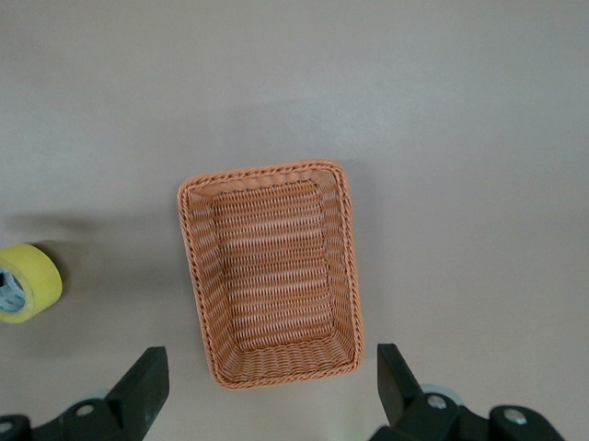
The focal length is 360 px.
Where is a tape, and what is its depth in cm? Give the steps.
Pixel: (28, 284)
Edge pixels: (31, 245), (31, 317)
Span in the image = 317 - 245 = 72 px
Physical span ≈ 10.8 cm
Distance from the camera = focal length × physical span / span in the image = 360 × 10.8 / 72 = 54.0 cm
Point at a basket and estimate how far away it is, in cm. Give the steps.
Pixel: (269, 286)
Edge pixels: (259, 168), (289, 381)
Span in the image = √((289 - 259)² + (381 - 168)²) = 215 px
Physical span ≈ 33.5 cm
Distance from the camera = focal length × physical span / span in the image = 360 × 33.5 / 215 = 56.1 cm
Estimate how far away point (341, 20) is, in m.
0.521
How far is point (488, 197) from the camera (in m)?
0.574
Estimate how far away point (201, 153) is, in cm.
55.3
